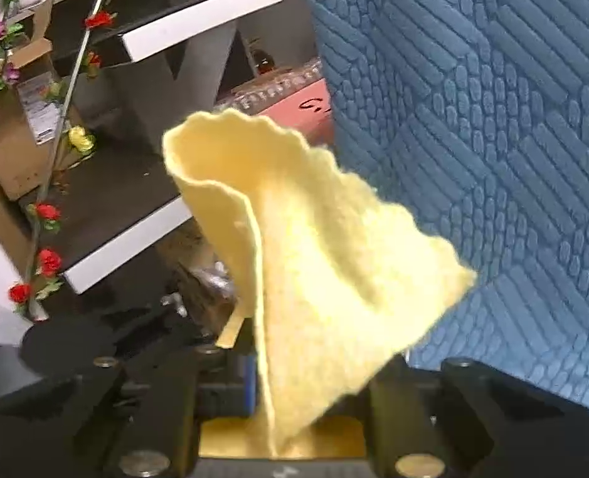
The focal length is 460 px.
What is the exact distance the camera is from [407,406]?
0.074 m

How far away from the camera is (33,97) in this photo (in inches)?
30.11

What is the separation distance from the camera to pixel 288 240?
0.108 m

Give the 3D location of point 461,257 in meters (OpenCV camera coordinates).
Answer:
(0.111, 0.013, 0.298)

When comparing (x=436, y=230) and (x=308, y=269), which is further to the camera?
(x=436, y=230)

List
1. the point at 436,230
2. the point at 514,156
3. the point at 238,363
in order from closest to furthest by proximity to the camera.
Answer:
1. the point at 238,363
2. the point at 514,156
3. the point at 436,230

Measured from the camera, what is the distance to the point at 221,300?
28.11 inches

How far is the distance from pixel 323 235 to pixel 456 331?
0.744 ft

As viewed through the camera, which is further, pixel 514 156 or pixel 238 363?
pixel 514 156

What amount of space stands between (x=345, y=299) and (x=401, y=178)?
227 mm

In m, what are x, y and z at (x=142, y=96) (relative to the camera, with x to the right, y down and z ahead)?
(-0.281, -0.262, 0.808)

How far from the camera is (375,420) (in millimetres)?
71

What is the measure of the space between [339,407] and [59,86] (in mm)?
498

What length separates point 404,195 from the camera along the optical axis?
31.5cm

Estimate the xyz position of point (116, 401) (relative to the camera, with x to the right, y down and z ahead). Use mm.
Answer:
(-31, 29, 76)

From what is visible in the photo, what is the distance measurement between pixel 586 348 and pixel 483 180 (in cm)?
12.3

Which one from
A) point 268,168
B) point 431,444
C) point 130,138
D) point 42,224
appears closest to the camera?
point 431,444

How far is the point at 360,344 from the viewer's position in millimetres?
91

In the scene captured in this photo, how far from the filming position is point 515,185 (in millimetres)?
252

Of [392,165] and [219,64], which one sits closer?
[392,165]

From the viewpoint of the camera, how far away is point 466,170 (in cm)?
27.2

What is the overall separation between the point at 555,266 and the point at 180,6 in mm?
484
